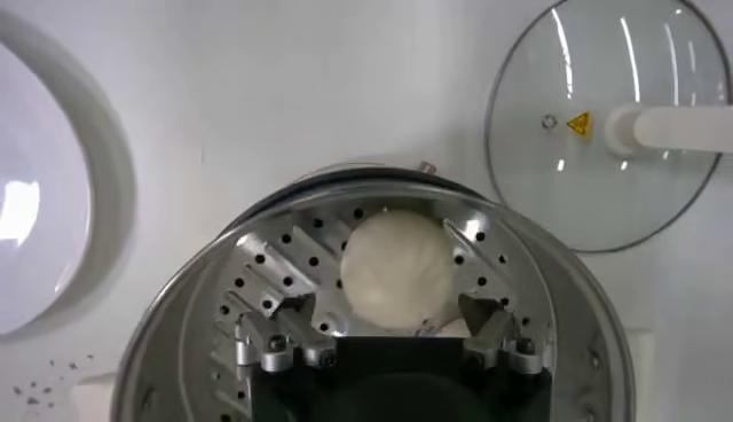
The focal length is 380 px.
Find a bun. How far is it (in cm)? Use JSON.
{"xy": [397, 274], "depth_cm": 23.2}
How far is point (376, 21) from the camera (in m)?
0.371
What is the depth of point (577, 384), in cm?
25.9
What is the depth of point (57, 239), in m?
0.368
